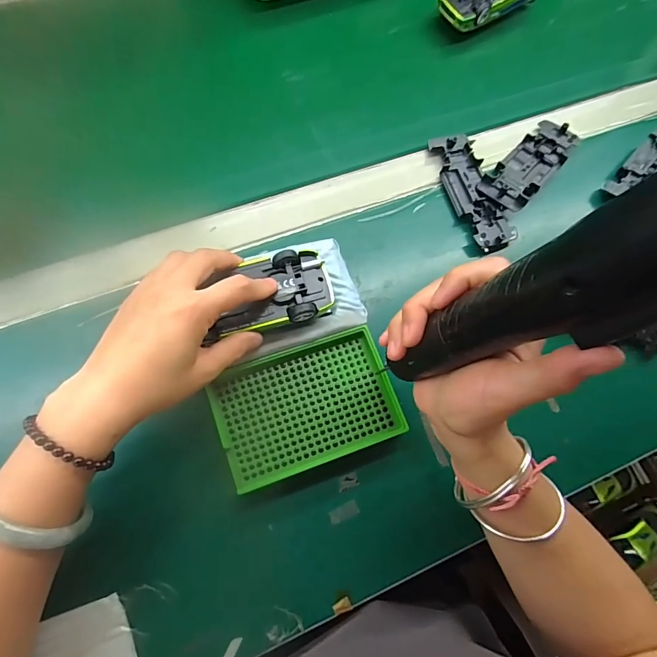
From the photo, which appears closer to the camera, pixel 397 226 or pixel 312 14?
pixel 397 226

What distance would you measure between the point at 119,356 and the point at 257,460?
12.9 cm

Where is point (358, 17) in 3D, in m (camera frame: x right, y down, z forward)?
(0.031, -0.353, 0.472)

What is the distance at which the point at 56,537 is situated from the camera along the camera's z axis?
8.03 inches

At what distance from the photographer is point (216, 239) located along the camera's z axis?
355mm

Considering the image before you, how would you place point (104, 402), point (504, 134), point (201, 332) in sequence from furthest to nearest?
point (504, 134)
point (201, 332)
point (104, 402)

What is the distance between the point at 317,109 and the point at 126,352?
33.4cm

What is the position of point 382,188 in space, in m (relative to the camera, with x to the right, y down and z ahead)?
(0.051, -0.135, 0.398)

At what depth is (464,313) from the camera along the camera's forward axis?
203mm

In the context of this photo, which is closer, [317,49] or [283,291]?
[283,291]

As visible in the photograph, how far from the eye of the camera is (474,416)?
0.216 m

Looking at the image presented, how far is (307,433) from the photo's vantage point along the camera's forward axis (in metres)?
0.306

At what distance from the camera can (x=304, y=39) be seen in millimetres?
451

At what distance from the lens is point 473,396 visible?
213 mm

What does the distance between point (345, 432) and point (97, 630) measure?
0.731 ft

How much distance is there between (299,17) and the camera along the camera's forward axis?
460 millimetres

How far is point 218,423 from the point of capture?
0.289 metres

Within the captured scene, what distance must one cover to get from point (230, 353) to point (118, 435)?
0.086 metres

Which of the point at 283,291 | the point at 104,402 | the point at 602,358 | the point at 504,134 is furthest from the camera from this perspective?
the point at 504,134

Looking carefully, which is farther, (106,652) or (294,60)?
(294,60)

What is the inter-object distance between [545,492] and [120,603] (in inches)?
11.99

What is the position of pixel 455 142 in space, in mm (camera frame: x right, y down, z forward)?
(126, -187, 421)

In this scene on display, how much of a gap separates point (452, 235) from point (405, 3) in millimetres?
303
